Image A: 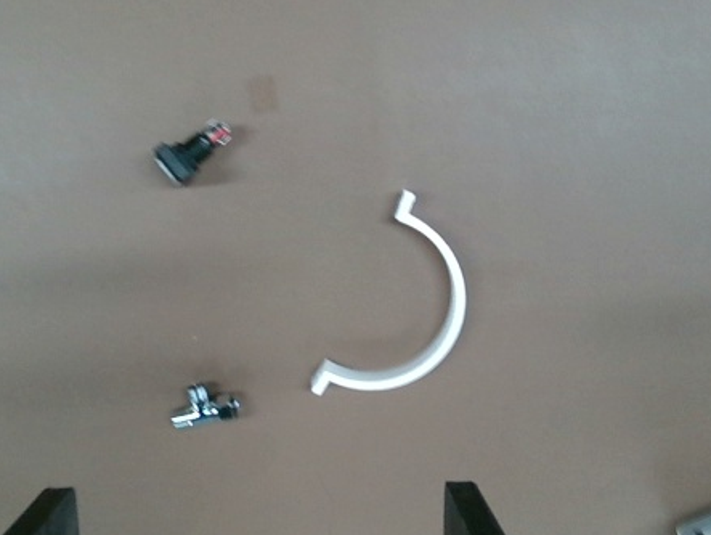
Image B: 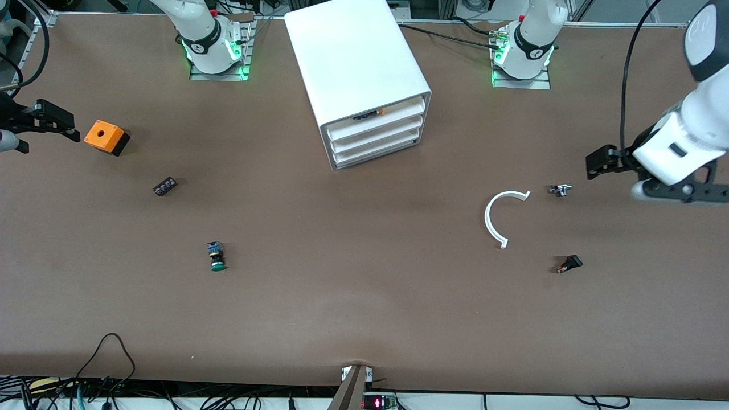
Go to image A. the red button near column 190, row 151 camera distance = 50.0 cm
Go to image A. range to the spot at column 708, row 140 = 54.5 cm
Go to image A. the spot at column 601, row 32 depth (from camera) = 52.7 cm
